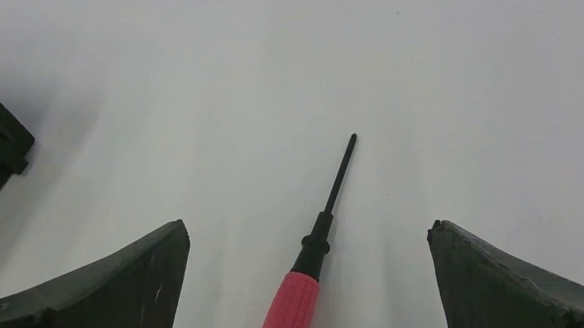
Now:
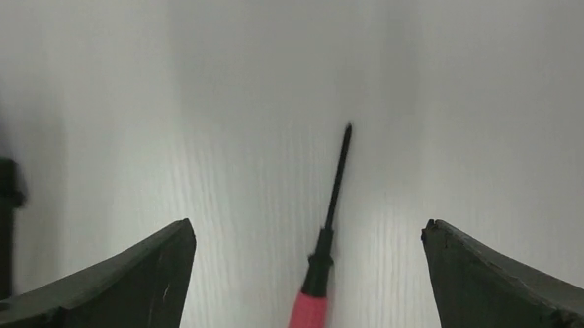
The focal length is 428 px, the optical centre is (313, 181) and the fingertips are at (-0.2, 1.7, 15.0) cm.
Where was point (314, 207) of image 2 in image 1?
[314, 201]
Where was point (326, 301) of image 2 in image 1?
[317, 290]
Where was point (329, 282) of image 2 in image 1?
[323, 269]
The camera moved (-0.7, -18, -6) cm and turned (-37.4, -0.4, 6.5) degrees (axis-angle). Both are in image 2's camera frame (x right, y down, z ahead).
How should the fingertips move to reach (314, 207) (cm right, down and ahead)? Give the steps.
Match in image 1: (314, 201)
Lens distortion: small
Without the rotation = (314, 201) rotated by (37.4, 0.4, -6.5) degrees = (302, -115)
Shift in y = -115 − 207 = -322 px
Pixels from centre = -115 − 181 = -296 px
Depth = (focal length × move down − pixels from centre × move ahead) ÷ shift = (428 × (-18) − (-296) × (-6)) ÷ (-322) = (-7704 − 1776) ÷ (-322) = -9480 ÷ (-322) = 29.4 cm
Right of the camera = (x − centre x) × depth ÷ focal length = (314 − 313) × 29.4 ÷ 428 = 0.1 cm
Down from the camera = (y − centre y) × depth ÷ focal length = (207 − 181) × 29.4 ÷ 428 = 1.8 cm
From the fingertips = (right, down, depth) − fingertips = (0.1, 1.8, 29.4) − (-0.2, 1.7, 15.0) = (0.3, 0.1, 14.4) cm
Would the fingertips close on that exact spot? no
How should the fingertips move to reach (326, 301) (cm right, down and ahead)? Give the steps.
Match in image 1: (317, 290)
Lens distortion: small
Without the rotation = (317, 290) rotated by (37.4, 0.4, -6.5) degrees = (316, -2)
Shift in y = -2 − 301 = -303 px
Pixels from centre = -2 − 181 = -183 px
Depth = (focal length × move down − pixels from centre × move ahead) ÷ shift = (428 × (-18) − (-183) × (-6)) ÷ (-303) = (-7704 − 1098) ÷ (-303) = -8802 ÷ (-303) = 29.0 cm
Right of the camera = (x − centre x) × depth ÷ focal length = (326 − 313) × 29.0 ÷ 428 = 0.9 cm
Down from the camera = (y − centre y) × depth ÷ focal length = (301 − 181) × 29.0 ÷ 428 = 8.1 cm
From the fingertips = (right, down, depth) − fingertips = (0.9, 8.1, 29.0) − (-0.2, 1.7, 15.0) = (1.1, 6.4, 14.0) cm
Would the fingertips close on that exact spot? no
